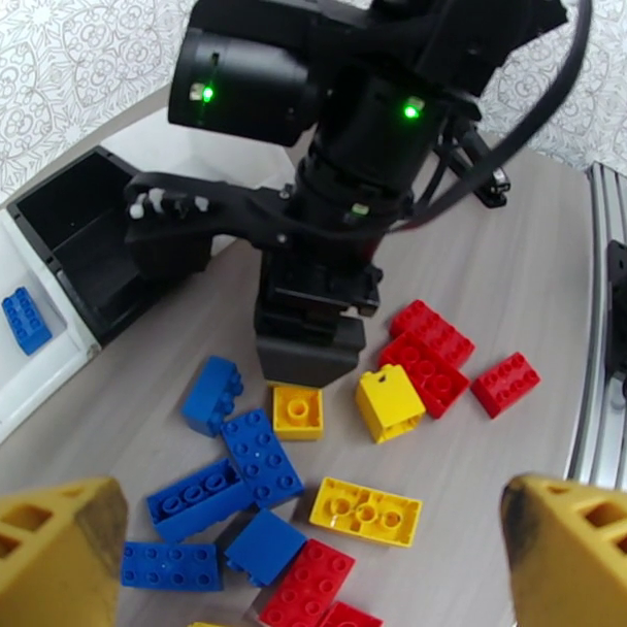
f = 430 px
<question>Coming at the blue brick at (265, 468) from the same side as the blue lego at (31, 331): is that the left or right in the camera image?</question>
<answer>Left</answer>
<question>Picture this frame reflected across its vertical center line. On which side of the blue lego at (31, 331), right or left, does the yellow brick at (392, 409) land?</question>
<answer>Left</answer>
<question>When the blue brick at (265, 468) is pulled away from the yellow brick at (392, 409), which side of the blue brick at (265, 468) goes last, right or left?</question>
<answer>Right</answer>
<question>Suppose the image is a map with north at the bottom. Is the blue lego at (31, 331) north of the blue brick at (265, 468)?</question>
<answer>No</answer>
